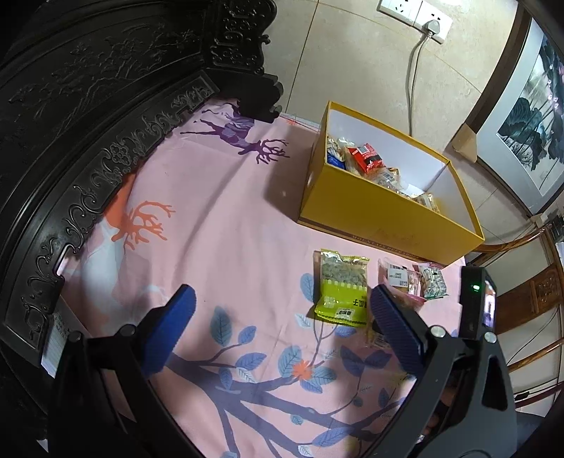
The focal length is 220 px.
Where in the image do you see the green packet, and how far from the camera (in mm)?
(342, 287), 269 mm

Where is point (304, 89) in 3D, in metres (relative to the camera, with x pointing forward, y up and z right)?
(0.476, 0.346, 0.058)

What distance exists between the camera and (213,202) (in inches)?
12.59

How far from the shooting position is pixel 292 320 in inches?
9.79

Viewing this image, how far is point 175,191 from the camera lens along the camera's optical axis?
316 mm

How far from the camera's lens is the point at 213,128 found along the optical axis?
42.6cm

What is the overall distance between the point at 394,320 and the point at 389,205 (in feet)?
0.675

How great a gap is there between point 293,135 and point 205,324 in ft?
1.416

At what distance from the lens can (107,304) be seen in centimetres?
19.4

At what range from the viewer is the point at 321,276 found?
27.7 cm

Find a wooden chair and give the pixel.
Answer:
[529, 292]

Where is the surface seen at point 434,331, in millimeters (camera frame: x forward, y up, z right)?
(63, -43, 61)

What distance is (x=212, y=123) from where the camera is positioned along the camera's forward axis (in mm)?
432

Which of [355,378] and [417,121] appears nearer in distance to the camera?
[355,378]

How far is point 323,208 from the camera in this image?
29.3cm

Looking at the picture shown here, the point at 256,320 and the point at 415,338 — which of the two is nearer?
the point at 415,338

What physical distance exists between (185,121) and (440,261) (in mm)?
617

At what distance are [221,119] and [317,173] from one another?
31.7 centimetres

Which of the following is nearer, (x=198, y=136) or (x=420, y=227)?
(x=420, y=227)

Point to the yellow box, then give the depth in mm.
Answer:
[370, 215], 279 mm

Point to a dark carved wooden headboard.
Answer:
[88, 116]
